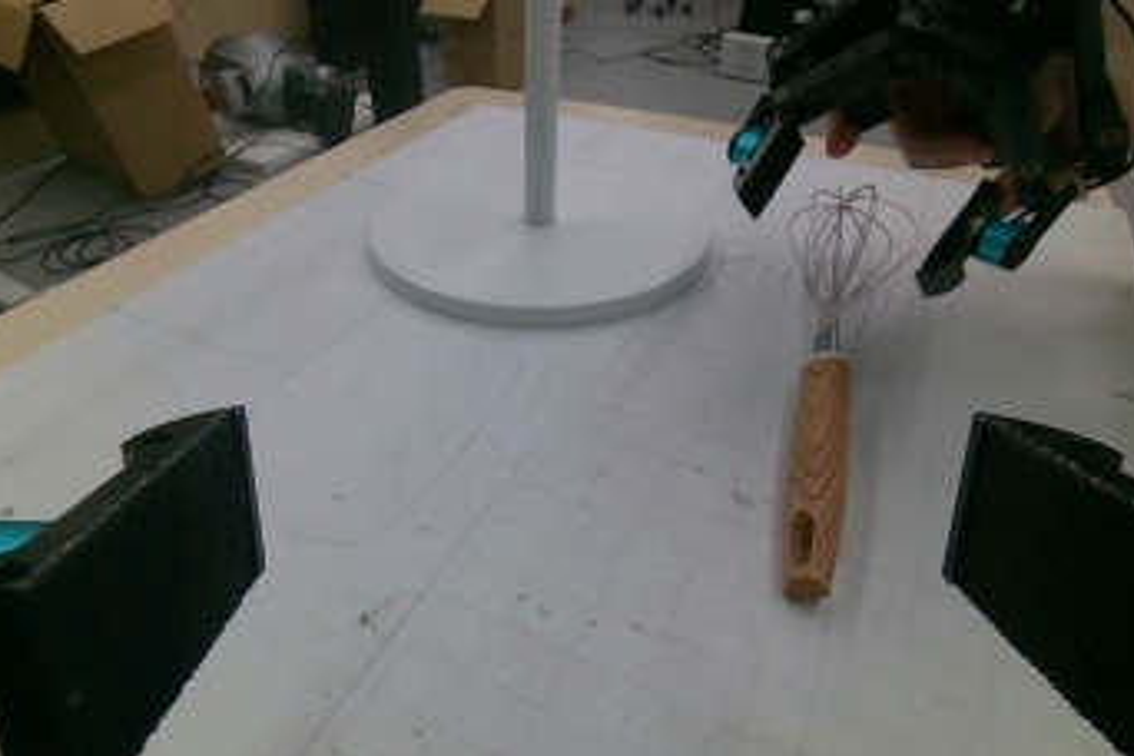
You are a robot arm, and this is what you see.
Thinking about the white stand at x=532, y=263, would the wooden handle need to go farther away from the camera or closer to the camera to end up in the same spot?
farther

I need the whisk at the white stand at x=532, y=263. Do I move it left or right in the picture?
left

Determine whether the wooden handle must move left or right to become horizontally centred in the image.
left

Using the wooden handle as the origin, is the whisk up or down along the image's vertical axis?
up

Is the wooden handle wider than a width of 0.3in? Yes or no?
yes

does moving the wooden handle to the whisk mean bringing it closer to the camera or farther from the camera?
farther

